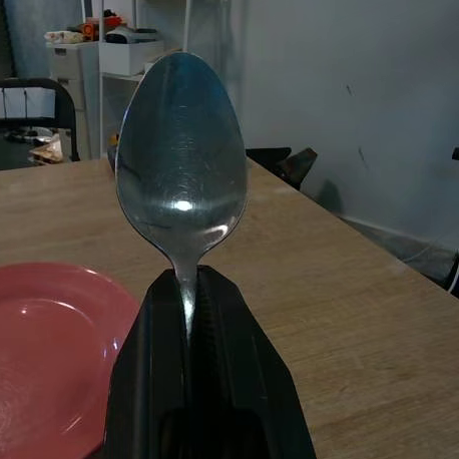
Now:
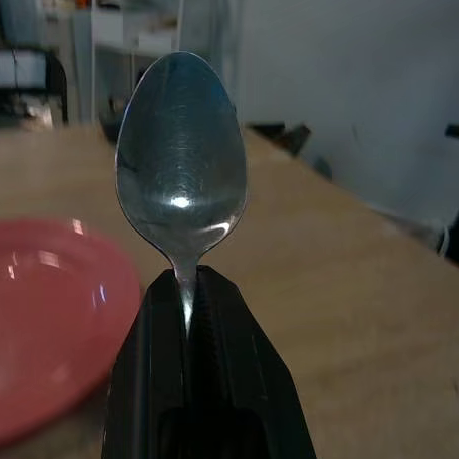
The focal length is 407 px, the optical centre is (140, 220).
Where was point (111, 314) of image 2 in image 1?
hidden
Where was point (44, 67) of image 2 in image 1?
[53, 98]
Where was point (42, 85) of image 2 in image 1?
[51, 116]
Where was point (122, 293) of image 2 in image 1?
hidden
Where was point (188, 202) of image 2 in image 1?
moved
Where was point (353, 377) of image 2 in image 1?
[363, 427]
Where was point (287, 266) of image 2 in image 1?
[295, 307]
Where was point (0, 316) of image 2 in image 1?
[14, 363]
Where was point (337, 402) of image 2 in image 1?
[348, 454]
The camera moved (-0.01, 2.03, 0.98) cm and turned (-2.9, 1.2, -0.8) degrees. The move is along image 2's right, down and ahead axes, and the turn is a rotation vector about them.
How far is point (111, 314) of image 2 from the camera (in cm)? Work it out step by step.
Same point in image 1: hidden, so can't triangulate
Estimated depth ≈ 27.2 cm
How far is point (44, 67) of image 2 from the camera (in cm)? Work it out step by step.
Same point in image 1: (53, 98)
Lens distortion: small
Corrected for the turn = (53, 98) rotated by (2.9, -1.2, 0.8) degrees = (44, 73)
Disparity in y = 73 − 67 = 6 px, too small to triangulate
Estimated depth ≈ 133.6 cm
